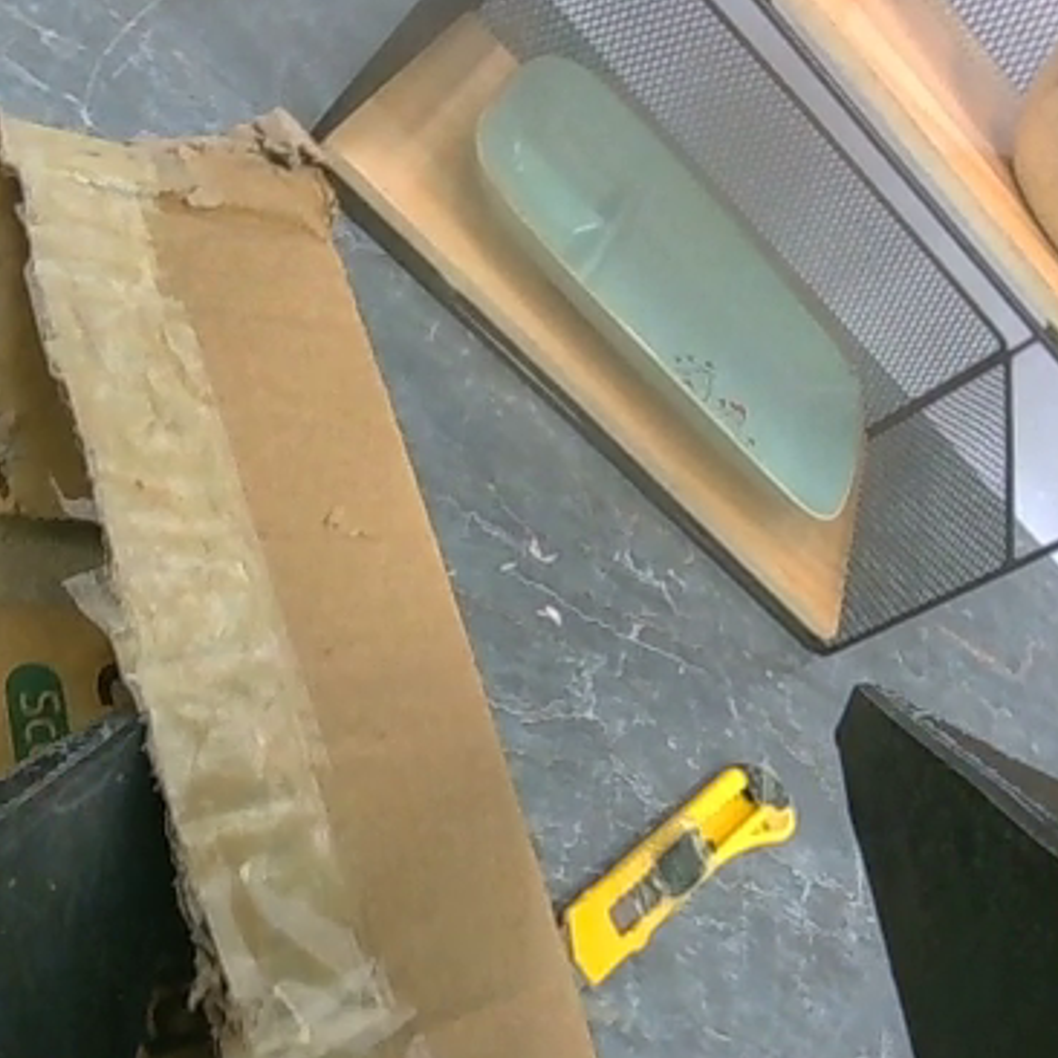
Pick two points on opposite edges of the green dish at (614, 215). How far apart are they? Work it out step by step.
True size ≈ 22.0 cm
Edges: (502, 92), (852, 481)
Apparent size = √((852 - 502)² + (481 - 92)²) = 523 px
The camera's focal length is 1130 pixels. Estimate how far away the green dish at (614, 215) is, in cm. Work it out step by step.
Distance from the camera = focal length · true size / apparent size = 1130 · 22.0 / 523 = 47.5 cm
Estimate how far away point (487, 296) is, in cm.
42.4
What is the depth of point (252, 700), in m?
0.14
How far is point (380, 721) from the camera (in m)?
0.15
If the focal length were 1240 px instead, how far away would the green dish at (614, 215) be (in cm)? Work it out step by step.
Distance from the camera = focal length · true size / apparent size = 1240 · 22.0 / 523 = 52.2 cm
